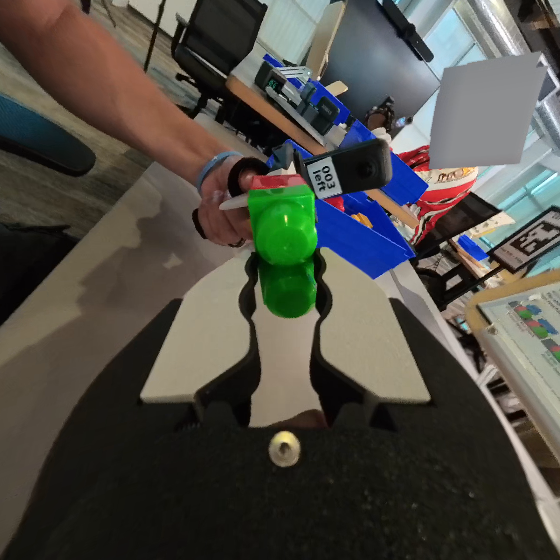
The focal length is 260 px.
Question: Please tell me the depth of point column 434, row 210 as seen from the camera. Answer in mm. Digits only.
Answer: 1278

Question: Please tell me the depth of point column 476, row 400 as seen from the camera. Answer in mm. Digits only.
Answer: 61

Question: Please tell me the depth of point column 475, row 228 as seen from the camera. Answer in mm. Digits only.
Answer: 3097

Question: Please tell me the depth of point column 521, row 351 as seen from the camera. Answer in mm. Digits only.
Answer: 325

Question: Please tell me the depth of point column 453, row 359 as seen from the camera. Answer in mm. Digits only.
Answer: 71

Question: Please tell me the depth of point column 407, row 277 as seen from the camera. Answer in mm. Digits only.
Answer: 744

